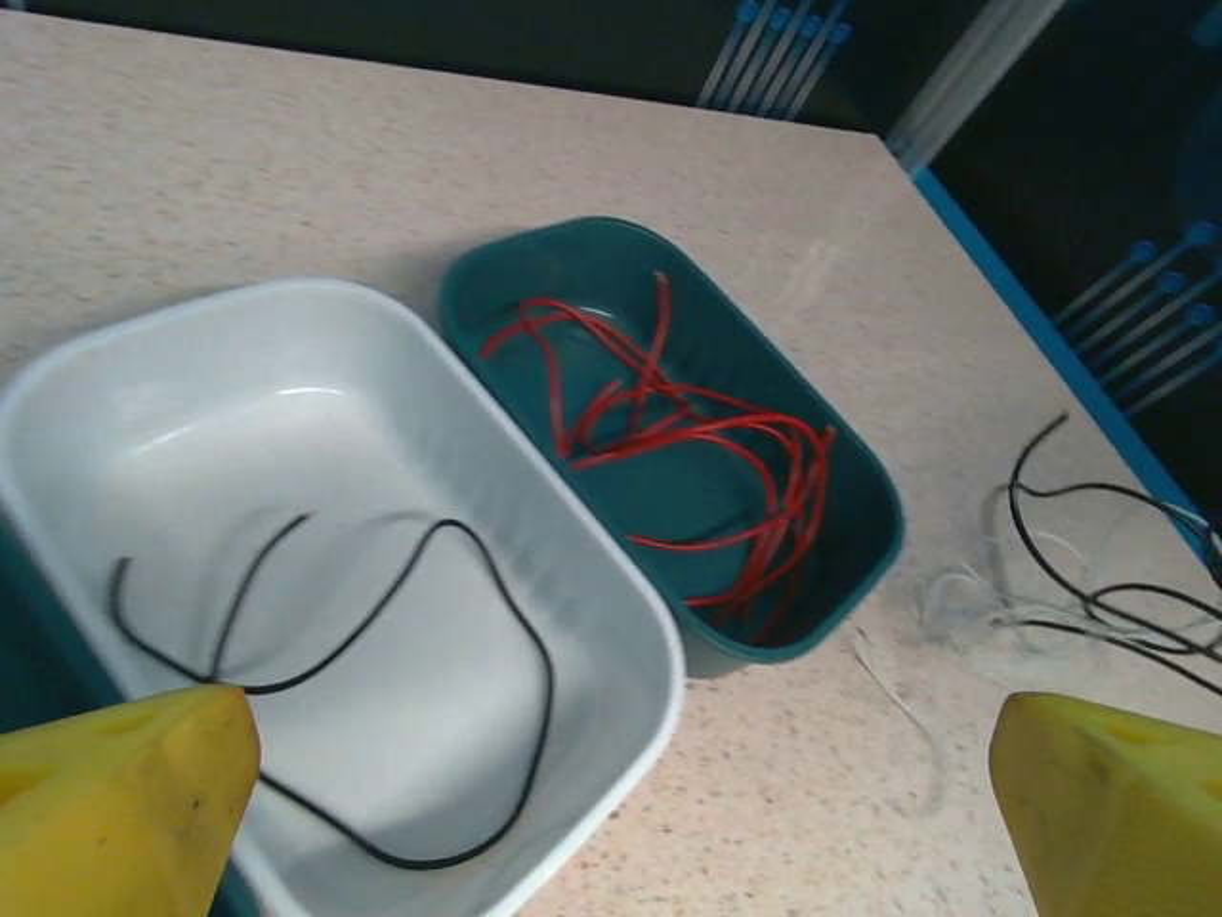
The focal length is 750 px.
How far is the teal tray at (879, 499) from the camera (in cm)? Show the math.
Physical span ~ 24.6 cm
Opposite edges: (523, 232), (843, 619)
Span in the image = sqrt((843 - 523)**2 + (619 - 232)**2) = 502 px
Depth = focal length * physical span / span in the image = 750 * 24.6 / 502 = 36.8 cm
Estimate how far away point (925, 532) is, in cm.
47.6
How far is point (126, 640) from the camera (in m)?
0.27
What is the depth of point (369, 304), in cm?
32.5
